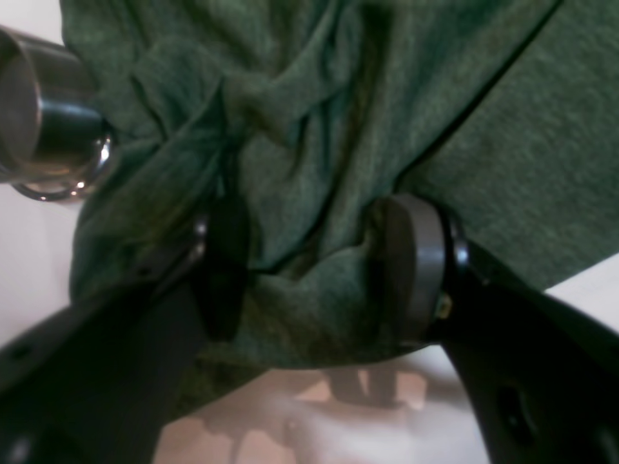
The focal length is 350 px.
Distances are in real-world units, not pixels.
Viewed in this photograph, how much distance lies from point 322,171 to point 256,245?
0.033 metres

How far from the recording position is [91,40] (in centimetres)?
14.1

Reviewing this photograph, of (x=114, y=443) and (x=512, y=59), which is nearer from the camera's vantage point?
(x=114, y=443)

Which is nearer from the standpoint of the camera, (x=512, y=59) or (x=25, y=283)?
(x=512, y=59)

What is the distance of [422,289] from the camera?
80mm

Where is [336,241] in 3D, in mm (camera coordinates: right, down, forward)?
(9, 3, 113)

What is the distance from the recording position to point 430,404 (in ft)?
0.423

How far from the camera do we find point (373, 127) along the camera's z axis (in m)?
0.109

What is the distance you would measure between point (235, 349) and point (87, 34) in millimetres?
135

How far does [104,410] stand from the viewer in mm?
61

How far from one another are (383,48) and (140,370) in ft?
0.358

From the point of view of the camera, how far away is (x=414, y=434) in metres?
0.132

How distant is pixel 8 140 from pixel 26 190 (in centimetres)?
2.1

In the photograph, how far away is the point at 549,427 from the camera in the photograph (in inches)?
2.30

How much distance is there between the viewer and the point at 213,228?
90mm

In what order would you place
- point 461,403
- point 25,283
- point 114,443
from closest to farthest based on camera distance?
point 114,443 → point 461,403 → point 25,283

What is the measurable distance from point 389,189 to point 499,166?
0.032 metres

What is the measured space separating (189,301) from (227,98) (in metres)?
0.071

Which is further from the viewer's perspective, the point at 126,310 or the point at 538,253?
the point at 538,253

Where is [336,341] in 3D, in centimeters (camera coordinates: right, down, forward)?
(0.9, 3.5, 11.2)

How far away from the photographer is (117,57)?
13.8 cm

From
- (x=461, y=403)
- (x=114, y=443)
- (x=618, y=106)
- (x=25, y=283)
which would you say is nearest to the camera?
(x=114, y=443)

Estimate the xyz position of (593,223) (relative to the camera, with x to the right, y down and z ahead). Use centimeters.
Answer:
(8.2, -0.3, 9.7)
